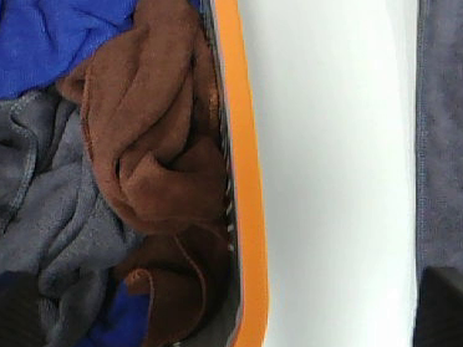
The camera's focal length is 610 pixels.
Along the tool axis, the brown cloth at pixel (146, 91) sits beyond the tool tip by 23 cm.
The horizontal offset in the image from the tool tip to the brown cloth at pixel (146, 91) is 4 cm to the left.
